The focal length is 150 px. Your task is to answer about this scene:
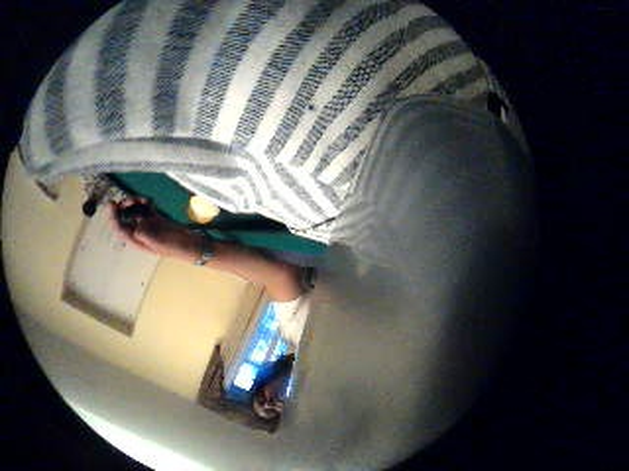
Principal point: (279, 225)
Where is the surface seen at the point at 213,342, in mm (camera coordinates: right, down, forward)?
(-1107, 1991, 2023)

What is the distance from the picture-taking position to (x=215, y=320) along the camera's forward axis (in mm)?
2160

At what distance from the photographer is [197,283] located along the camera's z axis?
2.22m

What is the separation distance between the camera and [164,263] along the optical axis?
206.5 cm

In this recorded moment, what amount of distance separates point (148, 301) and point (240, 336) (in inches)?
62.58

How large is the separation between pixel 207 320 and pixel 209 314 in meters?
0.11

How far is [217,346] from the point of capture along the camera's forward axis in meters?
1.99

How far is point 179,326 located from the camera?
6.149ft

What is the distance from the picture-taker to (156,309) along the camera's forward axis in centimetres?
179.1

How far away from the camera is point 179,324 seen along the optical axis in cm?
188.6

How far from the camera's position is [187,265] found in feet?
7.31

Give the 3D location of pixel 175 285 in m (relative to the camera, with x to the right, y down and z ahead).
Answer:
(-1.661, 0.980, 2.055)

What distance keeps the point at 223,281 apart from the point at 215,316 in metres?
0.63

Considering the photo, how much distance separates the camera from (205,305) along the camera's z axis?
2.17 metres

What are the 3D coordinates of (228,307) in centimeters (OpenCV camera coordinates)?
(-85.2, 140.9, 233.1)

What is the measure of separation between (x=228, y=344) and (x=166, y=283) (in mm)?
1422
